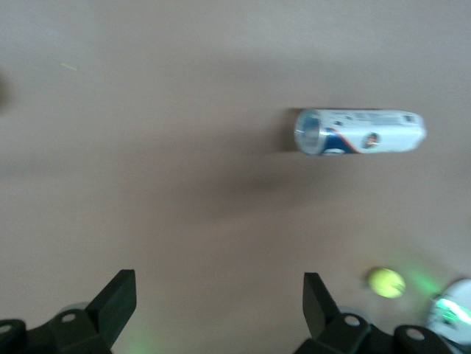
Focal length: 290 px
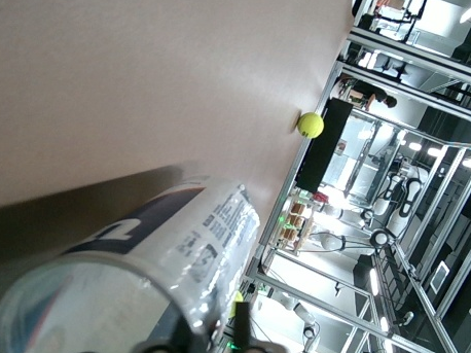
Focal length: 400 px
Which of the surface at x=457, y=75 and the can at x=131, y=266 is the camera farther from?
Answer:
the surface at x=457, y=75
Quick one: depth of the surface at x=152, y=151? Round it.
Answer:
approximately 0.25 m
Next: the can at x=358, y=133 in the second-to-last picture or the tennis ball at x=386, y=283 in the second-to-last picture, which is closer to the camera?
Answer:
the can
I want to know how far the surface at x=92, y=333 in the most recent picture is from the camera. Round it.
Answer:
approximately 0.18 m
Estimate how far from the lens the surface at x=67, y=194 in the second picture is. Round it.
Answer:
approximately 0.18 m
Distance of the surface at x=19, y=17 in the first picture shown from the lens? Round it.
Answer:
approximately 0.32 m
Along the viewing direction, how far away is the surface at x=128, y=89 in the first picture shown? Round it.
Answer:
approximately 0.39 m
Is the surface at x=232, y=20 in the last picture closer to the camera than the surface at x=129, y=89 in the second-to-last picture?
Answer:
yes
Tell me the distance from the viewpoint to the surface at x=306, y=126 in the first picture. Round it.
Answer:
approximately 0.46 m
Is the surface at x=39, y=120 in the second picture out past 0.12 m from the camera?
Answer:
yes
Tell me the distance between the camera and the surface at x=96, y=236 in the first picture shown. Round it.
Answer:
approximately 0.46 m
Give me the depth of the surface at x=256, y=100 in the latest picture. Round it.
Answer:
approximately 0.48 m
